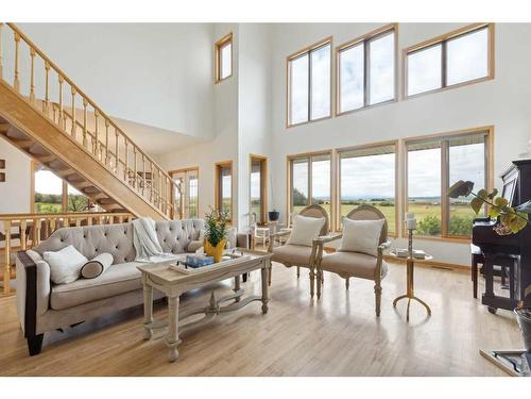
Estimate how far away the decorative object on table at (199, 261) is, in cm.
215.2
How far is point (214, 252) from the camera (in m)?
2.299
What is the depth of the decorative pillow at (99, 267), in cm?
218.8
